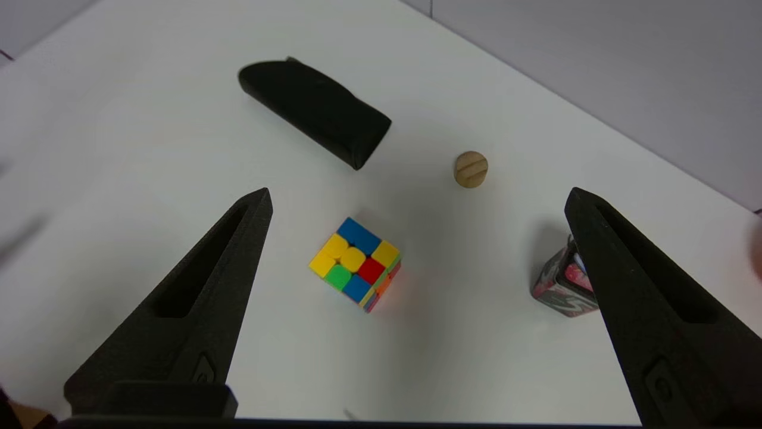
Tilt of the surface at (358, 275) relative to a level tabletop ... 2°
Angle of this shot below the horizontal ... 66°
